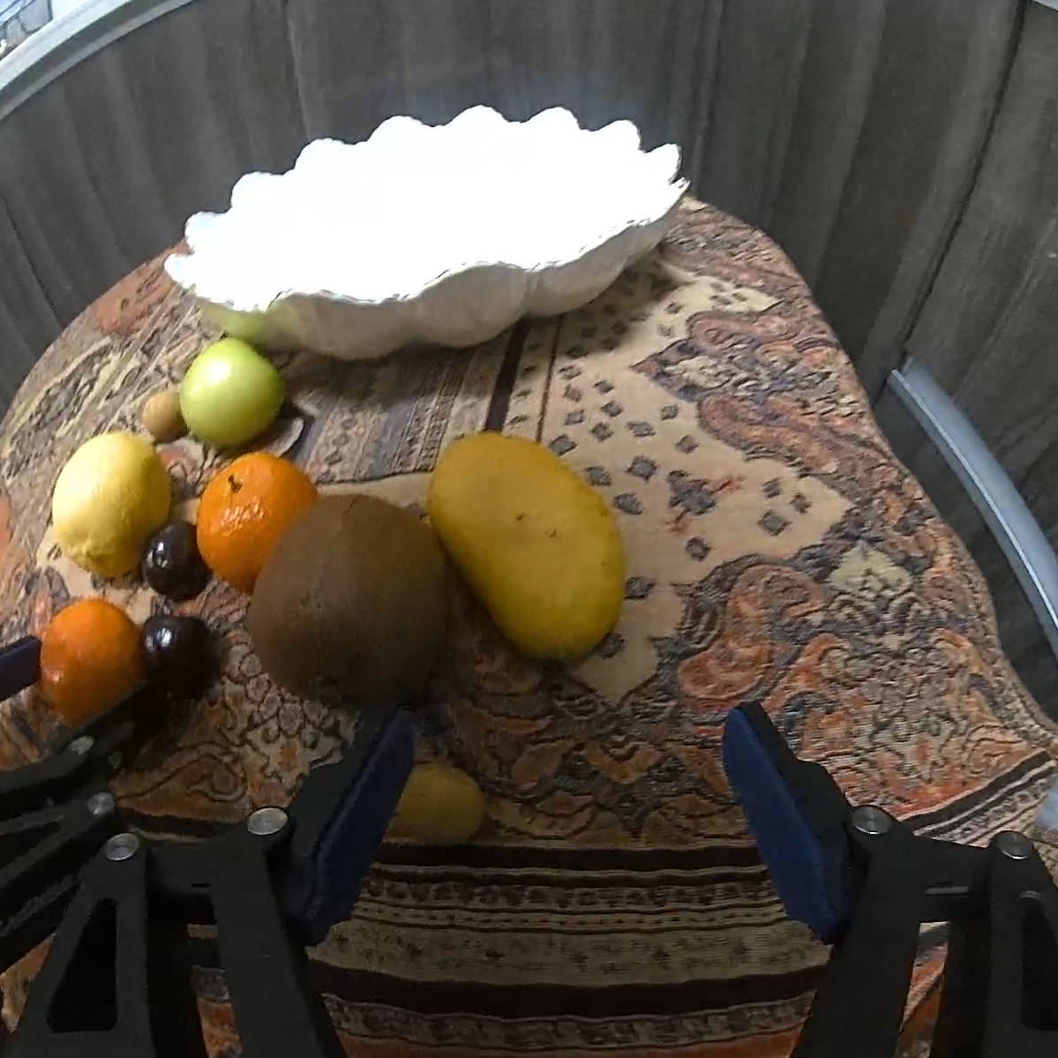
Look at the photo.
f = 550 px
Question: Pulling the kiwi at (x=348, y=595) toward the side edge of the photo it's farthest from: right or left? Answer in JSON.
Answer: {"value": "right"}

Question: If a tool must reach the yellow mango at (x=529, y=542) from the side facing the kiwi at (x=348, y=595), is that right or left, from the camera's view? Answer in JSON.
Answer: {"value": "left"}

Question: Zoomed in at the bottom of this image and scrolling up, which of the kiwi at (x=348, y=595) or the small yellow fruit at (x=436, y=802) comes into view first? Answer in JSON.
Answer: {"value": "the small yellow fruit"}

